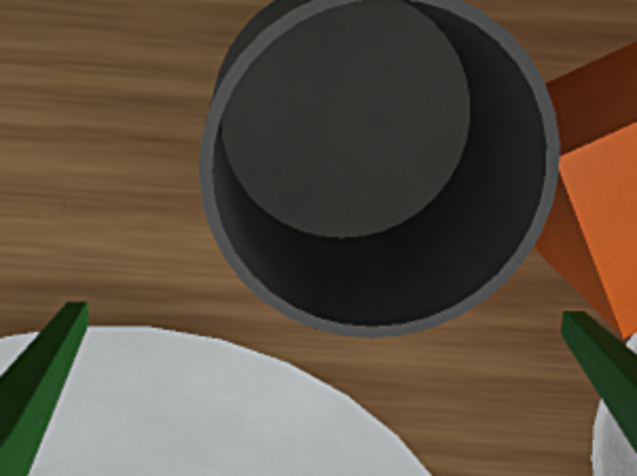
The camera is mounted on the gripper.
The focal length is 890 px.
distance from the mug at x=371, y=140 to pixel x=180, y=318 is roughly 87 mm
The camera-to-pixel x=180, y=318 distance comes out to 295 mm.
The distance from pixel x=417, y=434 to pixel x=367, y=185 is 94 mm.
